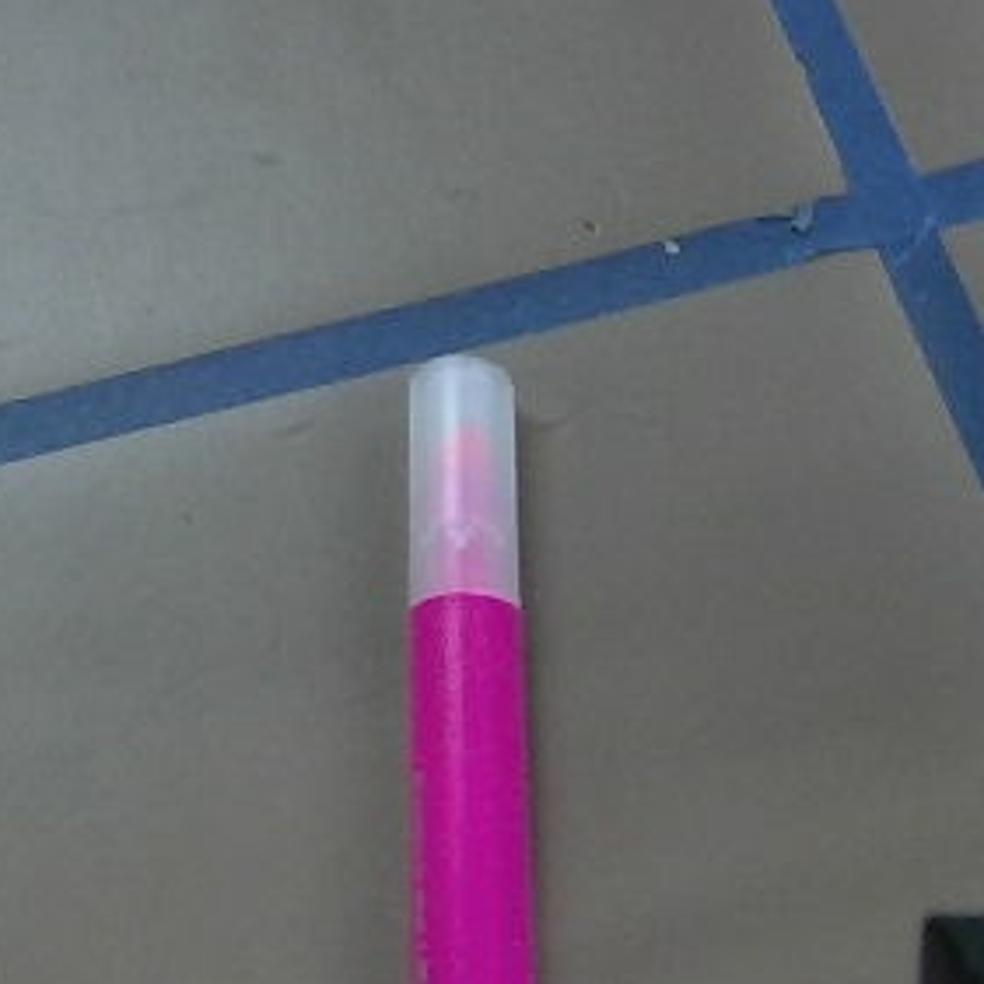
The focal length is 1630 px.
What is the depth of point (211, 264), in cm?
26.0
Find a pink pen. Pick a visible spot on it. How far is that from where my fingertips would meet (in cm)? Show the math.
Where the fingertips would meet: at (442, 971), depth ≈ 16.0 cm
Pink pen: at (467, 632), depth ≈ 22.0 cm
Ahead = object depth - fingertip depth = 22.0 - 16.0 = 6.0 cm
Right of the fingertips ≈ 0.8 cm
Down from the fingertips ≈ -2.4 cm
Total distance = sqrt(ahead^2 + right^2 + down^2) = sqrt(6.0^2 + 0.8^2 + (-2.4)^2) = 6.5 cm
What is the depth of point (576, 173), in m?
0.261
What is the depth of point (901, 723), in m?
0.220
